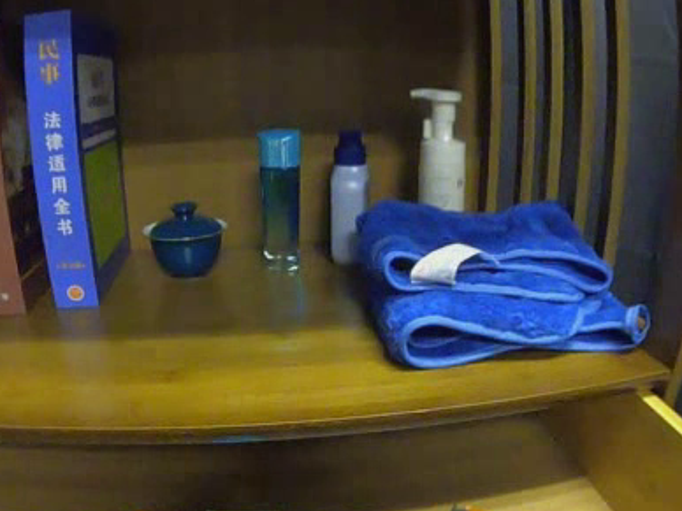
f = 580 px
I'd like to know the distance between the slim teal bottle located at 278,194 and the white pump bottle located at 442,148. I need it in centimeters.
15.8 cm

How far does the folded blue towel located at 489,280 lie from the point of view of this shot, in centimeters?
34.8 cm

Hey, which is nearer the camera, the slim teal bottle located at 278,194 or the surface at 41,452?
the surface at 41,452

